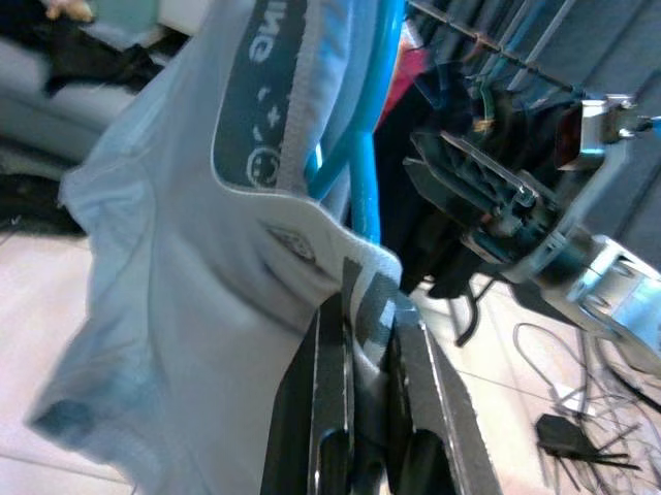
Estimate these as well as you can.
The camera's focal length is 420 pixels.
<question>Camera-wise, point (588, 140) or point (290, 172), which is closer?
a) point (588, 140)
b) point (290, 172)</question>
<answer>b</answer>
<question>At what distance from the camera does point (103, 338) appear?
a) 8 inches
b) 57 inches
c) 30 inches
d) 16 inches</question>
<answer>a</answer>
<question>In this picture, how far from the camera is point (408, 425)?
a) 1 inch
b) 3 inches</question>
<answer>b</answer>
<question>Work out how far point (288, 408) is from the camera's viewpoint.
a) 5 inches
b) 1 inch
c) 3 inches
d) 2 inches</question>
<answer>c</answer>
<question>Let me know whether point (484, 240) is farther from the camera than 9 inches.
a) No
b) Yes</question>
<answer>b</answer>
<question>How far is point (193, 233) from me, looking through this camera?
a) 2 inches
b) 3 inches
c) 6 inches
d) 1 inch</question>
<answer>c</answer>
